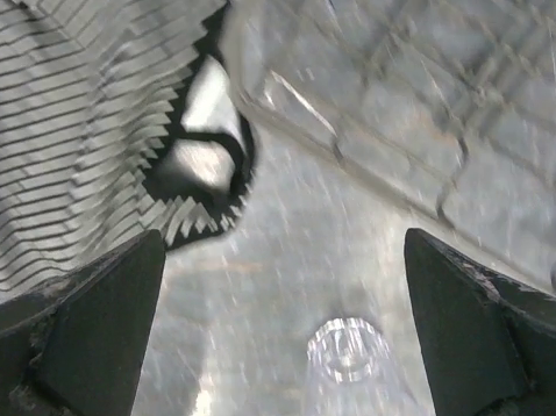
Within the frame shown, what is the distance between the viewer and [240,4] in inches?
11.88

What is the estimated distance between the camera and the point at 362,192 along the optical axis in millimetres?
342

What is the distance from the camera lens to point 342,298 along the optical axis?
0.37 meters

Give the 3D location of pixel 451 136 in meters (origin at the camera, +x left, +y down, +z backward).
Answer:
(-0.127, -0.052, -0.326)

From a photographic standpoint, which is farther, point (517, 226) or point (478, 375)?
point (517, 226)

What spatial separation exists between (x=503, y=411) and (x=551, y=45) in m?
0.30

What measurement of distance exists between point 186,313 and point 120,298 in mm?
274

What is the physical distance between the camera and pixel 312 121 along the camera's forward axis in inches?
12.82

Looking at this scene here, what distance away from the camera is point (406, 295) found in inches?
14.49

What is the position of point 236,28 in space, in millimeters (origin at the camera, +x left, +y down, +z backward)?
(29, -124, -307)

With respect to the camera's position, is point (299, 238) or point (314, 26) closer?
point (314, 26)

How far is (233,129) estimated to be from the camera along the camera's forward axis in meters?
0.32

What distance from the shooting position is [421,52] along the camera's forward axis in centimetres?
30.8

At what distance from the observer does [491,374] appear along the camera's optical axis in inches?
3.48

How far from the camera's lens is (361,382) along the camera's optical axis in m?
0.40

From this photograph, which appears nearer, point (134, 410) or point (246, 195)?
point (246, 195)

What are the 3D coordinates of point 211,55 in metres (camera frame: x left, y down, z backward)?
(0.045, -0.103, -0.300)

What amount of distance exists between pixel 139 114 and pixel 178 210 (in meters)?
0.07

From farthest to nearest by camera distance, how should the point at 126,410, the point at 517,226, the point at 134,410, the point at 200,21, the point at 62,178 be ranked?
the point at 134,410
the point at 517,226
the point at 62,178
the point at 200,21
the point at 126,410

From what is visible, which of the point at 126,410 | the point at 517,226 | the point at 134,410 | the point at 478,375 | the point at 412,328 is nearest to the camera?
the point at 478,375

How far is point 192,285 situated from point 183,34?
0.632 ft

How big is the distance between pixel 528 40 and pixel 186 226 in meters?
0.28

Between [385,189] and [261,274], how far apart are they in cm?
11.8
